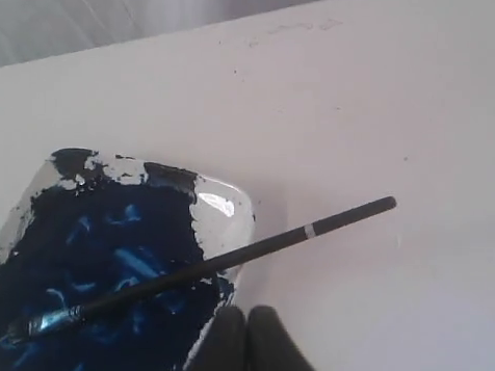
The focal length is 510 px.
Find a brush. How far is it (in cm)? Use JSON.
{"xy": [217, 264], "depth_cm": 36.1}
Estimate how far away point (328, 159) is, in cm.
40.9
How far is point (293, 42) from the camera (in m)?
0.49
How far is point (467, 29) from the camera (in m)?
0.43
